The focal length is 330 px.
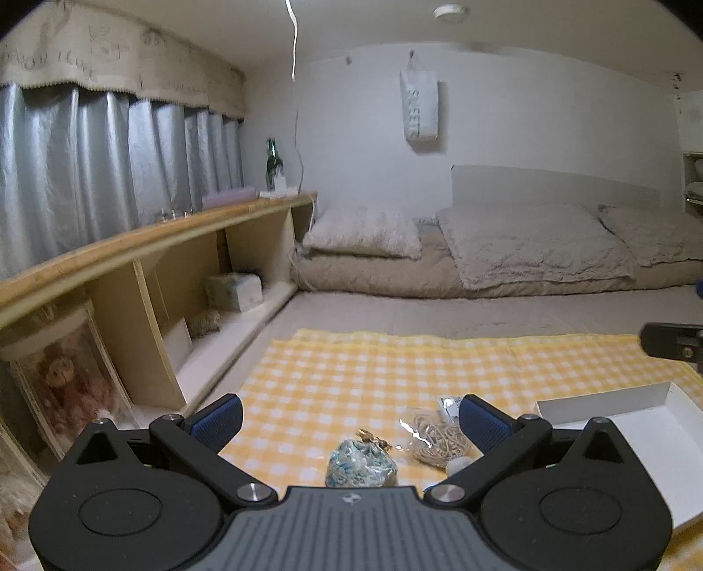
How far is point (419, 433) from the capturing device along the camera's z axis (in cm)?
47.3

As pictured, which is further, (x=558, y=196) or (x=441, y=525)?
(x=558, y=196)

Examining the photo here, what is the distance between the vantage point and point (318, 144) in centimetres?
122.0

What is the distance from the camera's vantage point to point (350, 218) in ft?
3.46

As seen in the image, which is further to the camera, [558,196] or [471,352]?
[558,196]

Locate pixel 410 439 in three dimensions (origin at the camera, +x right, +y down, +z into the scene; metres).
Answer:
(0.093, 0.187, 0.476)

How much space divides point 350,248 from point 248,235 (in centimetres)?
36.2

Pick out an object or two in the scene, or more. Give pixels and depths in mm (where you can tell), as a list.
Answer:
- white open box (633, 422)
- green bottle (273, 165): 1211 mm
- low wooden shelf (145, 272)
- yellow checked cloth (374, 365): 680 mm
- boxed doll (66, 387)
- blue-white floral pouch (360, 466): 383 mm

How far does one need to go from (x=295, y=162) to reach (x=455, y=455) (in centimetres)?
127.0

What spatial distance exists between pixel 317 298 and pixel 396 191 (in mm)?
600

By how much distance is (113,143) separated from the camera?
0.57 m

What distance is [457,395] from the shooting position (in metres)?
0.58

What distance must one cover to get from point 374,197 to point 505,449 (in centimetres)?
133.0

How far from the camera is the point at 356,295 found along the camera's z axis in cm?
102.3

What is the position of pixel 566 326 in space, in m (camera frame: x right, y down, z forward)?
(0.583, 0.020, 0.743)

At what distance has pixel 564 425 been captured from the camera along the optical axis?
43.3cm

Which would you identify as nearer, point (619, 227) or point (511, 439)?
point (511, 439)

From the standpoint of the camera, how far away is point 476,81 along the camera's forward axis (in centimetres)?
98.0
